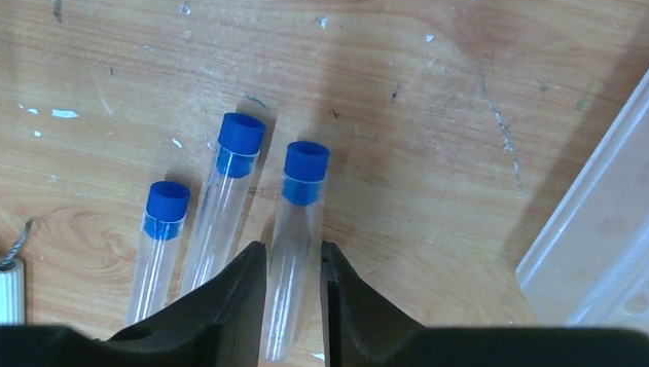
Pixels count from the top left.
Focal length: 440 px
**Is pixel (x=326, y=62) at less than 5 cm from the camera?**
No

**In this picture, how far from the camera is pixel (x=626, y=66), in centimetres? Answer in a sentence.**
The z-distance from the camera to pixel (x=626, y=66) is 12.2 cm.

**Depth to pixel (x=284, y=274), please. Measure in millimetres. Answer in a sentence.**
From the viewpoint of this photo, pixel (x=284, y=274) is 150 mm away.

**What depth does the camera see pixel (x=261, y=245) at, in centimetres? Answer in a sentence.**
The camera sees pixel (x=261, y=245) at a depth of 13.8 cm.

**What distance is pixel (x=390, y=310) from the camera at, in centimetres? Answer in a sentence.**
Pixel (x=390, y=310) is at a depth of 8.8 cm.

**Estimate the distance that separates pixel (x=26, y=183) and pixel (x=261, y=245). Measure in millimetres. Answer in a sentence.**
Pixel (x=26, y=183) and pixel (x=261, y=245) are 89 mm apart.

